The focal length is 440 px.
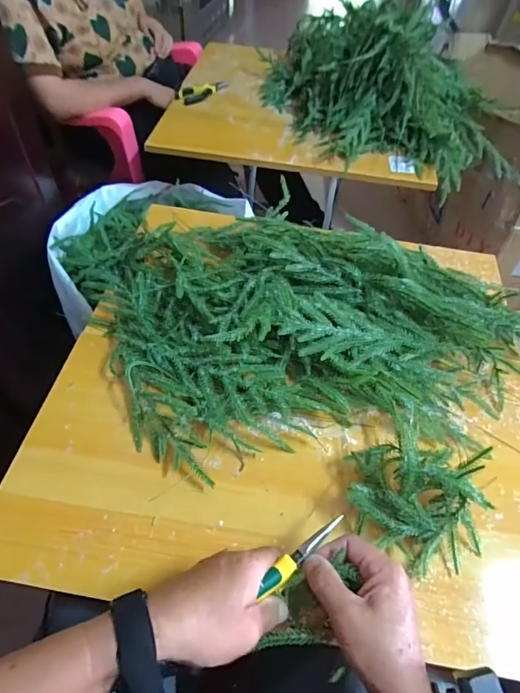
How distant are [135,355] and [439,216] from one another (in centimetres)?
111.8

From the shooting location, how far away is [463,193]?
3.880ft

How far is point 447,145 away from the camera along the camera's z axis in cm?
87.3

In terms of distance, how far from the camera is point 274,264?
60.0 centimetres

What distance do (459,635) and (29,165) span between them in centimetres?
92.5

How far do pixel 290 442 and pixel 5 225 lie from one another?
0.669m

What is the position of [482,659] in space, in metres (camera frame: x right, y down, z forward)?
(0.198, 0.280, 0.392)

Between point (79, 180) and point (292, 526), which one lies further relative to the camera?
point (79, 180)

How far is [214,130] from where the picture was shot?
0.945m

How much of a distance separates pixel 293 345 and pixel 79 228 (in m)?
0.589

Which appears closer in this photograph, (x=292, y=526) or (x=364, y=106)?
(x=292, y=526)

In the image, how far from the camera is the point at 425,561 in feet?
1.419

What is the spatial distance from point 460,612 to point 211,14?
2697 mm

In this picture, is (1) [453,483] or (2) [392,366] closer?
(1) [453,483]

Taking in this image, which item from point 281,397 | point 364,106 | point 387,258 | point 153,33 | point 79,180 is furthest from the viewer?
point 79,180

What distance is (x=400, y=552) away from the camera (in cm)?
43.6

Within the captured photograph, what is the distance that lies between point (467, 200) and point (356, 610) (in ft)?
3.761

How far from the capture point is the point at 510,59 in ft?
4.609

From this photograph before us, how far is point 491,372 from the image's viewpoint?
0.582m

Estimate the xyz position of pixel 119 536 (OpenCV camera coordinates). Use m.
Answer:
(-0.141, 0.190, 0.441)

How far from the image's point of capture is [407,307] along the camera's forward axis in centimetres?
58.4

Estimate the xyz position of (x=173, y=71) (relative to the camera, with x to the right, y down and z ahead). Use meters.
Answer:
(-0.223, -0.711, 1.136)

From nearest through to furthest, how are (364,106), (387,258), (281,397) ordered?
(281,397)
(387,258)
(364,106)
